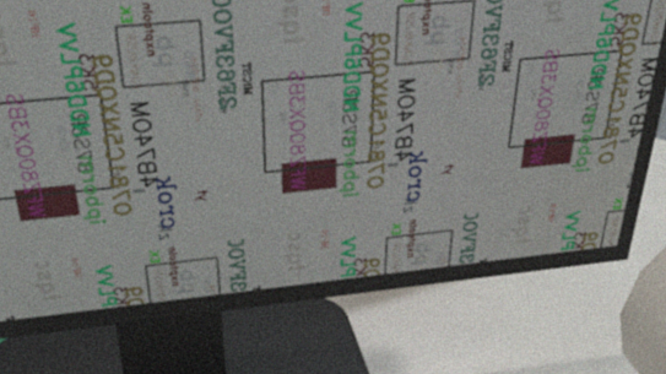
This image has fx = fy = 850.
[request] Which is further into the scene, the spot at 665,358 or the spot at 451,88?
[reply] spot at 451,88
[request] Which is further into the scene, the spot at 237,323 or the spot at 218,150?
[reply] spot at 237,323
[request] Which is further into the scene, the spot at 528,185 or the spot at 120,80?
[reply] spot at 528,185
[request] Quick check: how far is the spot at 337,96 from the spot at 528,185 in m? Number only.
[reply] 0.116
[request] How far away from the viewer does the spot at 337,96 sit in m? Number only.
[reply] 0.389
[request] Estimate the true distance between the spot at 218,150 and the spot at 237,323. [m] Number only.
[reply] 0.172
